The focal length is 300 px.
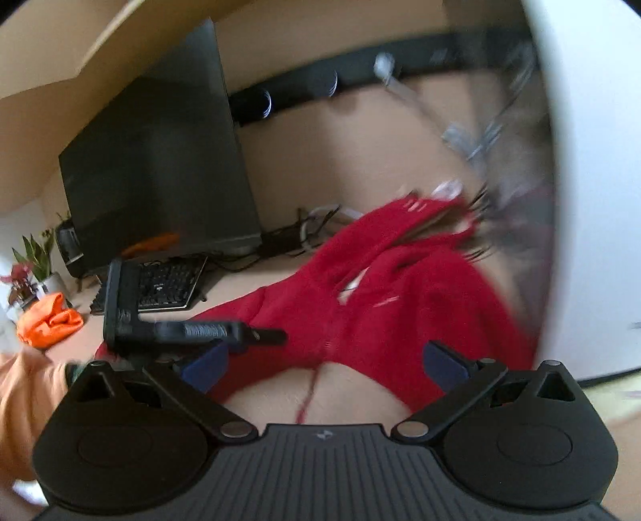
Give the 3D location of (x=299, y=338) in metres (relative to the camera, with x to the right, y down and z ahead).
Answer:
(-0.034, 0.074, 0.356)

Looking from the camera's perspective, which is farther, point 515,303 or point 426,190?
point 426,190

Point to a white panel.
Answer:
(592, 200)

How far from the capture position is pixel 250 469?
45 mm

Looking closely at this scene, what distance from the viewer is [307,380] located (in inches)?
12.17

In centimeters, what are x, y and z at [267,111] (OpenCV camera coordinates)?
(-12.8, -35.2, 55.2)

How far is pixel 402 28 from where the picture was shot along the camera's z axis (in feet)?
1.31

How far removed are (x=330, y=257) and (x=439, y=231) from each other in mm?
182

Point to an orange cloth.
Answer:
(48, 320)

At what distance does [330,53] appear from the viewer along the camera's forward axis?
468 millimetres

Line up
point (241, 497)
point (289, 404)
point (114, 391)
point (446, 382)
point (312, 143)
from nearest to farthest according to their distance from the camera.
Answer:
1. point (241, 497)
2. point (114, 391)
3. point (446, 382)
4. point (289, 404)
5. point (312, 143)

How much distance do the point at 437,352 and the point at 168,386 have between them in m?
0.10

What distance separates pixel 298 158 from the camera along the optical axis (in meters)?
0.61

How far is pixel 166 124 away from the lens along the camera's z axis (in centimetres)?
47.4

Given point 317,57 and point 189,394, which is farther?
point 317,57

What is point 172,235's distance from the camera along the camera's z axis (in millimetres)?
589

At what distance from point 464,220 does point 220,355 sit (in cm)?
45.4

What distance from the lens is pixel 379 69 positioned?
43.4 centimetres

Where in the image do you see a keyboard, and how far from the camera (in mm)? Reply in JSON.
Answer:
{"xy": [168, 284], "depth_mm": 588}

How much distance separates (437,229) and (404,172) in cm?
17.7
